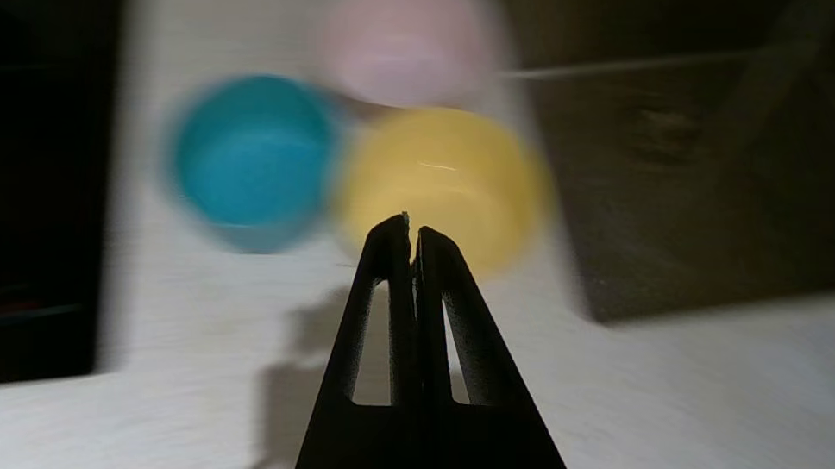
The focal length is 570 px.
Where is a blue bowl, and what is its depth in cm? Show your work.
Pixel: (248, 163)
Opposite edges: (200, 213), (323, 101)
Size in the image = √((323 − 200)² + (213 − 101)²) = 166 px
True size ≈ 11.7 cm
Depth = focal length × true size ÷ size in the image = 570 × 11.7 ÷ 166 = 40.2 cm
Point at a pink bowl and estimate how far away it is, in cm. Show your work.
Pixel: (405, 51)
Opposite edges: (318, 46), (484, 38)
Size in the image = √((484 − 318)² + (46 − 38)²) = 166 px
True size ≈ 13.7 cm
Depth = focal length × true size ÷ size in the image = 570 × 13.7 ÷ 166 = 47.0 cm
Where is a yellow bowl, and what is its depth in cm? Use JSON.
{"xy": [440, 165], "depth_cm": 40.6}
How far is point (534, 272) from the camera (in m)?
0.367
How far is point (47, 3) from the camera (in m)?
0.489
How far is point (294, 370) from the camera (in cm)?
34.7
